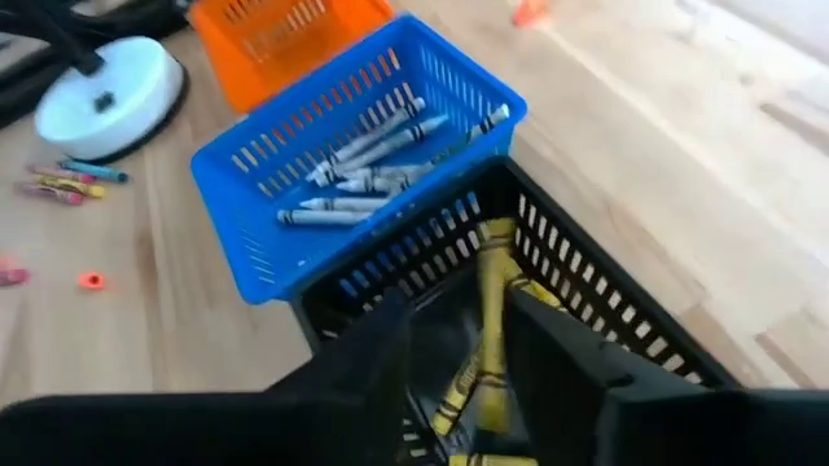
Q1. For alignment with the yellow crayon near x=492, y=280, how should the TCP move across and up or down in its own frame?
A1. Move 2.3 centimeters to the right and 3.7 centimeters down.

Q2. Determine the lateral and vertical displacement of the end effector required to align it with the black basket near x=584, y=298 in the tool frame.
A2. The in-plane displacement from the gripper axis to the black basket near x=584, y=298 amounts to 5.7 centimeters to the right and 3.1 centimeters down.

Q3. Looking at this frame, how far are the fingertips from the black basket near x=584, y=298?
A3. Looks like 8.7 centimeters.

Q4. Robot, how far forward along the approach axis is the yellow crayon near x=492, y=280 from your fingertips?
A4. Estimated 8.7 centimeters.

